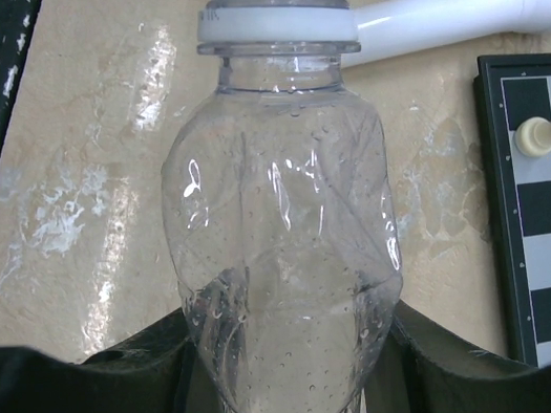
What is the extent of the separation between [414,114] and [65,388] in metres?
0.276

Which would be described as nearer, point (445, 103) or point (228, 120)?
point (228, 120)

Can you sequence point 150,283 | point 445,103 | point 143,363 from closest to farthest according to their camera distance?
1. point 143,363
2. point 150,283
3. point 445,103

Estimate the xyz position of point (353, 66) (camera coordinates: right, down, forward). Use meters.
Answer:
(0.052, -0.093, 0.276)

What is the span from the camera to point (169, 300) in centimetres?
24.7

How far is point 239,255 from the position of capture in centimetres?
7.4

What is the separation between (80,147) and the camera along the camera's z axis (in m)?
0.249

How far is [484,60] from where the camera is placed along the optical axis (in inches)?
10.53

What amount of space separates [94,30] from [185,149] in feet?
0.714

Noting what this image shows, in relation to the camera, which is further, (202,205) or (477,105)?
(477,105)

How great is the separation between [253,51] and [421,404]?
0.067m

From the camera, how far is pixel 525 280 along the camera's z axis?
10.13 inches

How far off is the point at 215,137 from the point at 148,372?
0.041 metres

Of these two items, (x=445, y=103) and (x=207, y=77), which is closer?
(x=207, y=77)

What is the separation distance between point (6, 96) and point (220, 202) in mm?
228

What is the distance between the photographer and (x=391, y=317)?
91 mm

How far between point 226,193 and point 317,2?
1.43 inches

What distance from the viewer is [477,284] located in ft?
0.899

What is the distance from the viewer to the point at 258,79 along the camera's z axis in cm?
7.6

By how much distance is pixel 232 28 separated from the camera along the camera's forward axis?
0.074 meters

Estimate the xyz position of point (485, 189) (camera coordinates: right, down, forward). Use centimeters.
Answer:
(14.8, -1.2, 28.1)

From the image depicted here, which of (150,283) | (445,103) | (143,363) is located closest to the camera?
(143,363)

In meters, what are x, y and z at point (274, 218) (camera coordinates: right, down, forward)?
(0.000, 0.002, 0.073)
